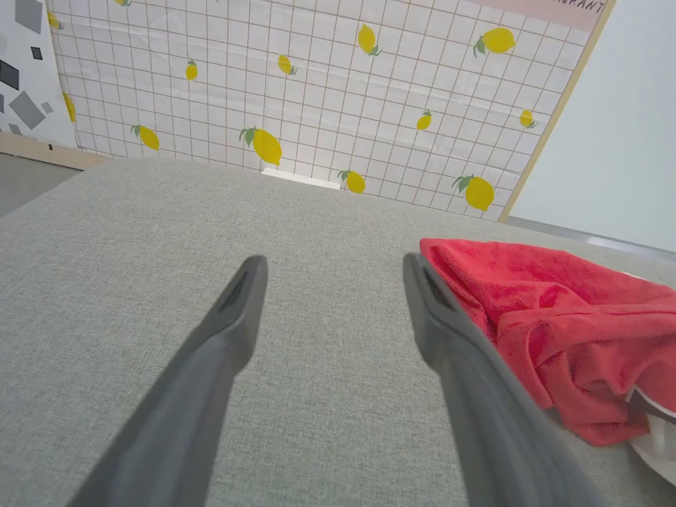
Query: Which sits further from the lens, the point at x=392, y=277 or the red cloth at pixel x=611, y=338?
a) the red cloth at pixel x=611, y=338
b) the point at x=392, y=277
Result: b
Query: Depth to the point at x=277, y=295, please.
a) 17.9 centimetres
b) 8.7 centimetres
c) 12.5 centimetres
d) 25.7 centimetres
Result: d
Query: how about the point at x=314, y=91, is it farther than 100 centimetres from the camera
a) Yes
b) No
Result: b
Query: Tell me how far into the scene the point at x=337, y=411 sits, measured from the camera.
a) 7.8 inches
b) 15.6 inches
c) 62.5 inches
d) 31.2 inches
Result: a
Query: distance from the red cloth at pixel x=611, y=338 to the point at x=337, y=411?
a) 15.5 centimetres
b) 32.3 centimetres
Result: a
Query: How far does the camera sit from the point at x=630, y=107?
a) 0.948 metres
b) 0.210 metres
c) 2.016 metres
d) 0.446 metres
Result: a
